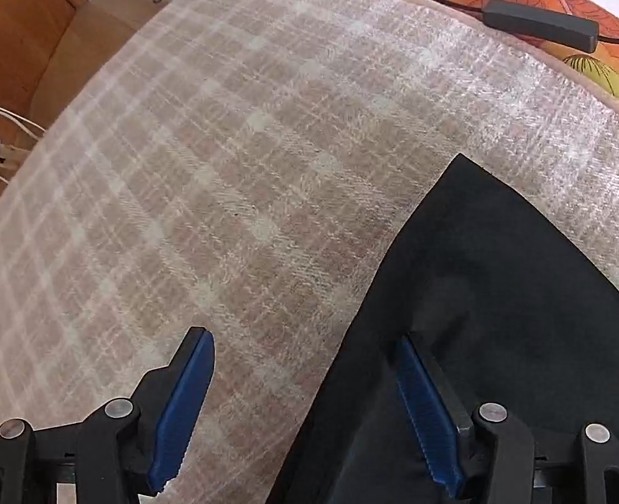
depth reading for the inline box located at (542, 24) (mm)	144
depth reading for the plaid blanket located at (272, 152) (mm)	173
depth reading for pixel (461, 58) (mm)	161
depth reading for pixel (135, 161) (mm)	198
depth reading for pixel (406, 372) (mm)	107
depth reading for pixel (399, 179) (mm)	151
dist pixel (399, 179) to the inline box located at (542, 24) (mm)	119
